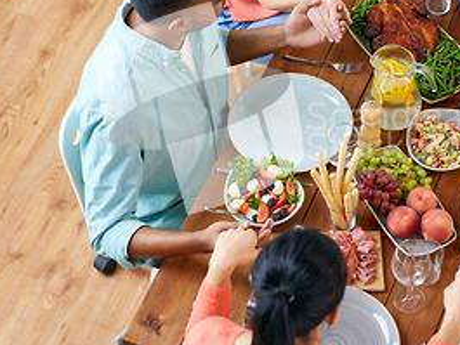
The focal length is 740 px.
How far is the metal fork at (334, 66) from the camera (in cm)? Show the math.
Edge pixels: (282, 59), (362, 67)
Real span ≈ 23.0 cm
Span in the image = √((362 − 282)² + (67 − 59)²) = 80 px
Distance = focal length × real span ÷ span in the image = 740 × 23.0 ÷ 80 = 212.8 cm
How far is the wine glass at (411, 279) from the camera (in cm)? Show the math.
Edge pixels: (413, 255), (404, 313)
Real span ≈ 13.8 cm
Span in the image = √((413 − 404)² + (313 − 255)²) = 59 px
Distance = focal length × real span ÷ span in the image = 740 × 13.8 ÷ 59 = 173.1 cm
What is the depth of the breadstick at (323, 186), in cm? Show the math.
Edge pixels: (316, 167), (336, 211)
Real span ≈ 11.5 cm
Span in the image = √((336 − 316)² + (211 − 167)²) = 48 px
Distance = focal length × real span ÷ span in the image = 740 × 11.5 ÷ 48 = 177.3 cm
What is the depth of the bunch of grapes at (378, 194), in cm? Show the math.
Edge pixels: (382, 169), (382, 214)
Real span ≈ 11.2 cm
Span in the image = 214 − 169 = 45 px
Distance = focal length × real span ÷ span in the image = 740 × 11.2 ÷ 45 = 184.2 cm
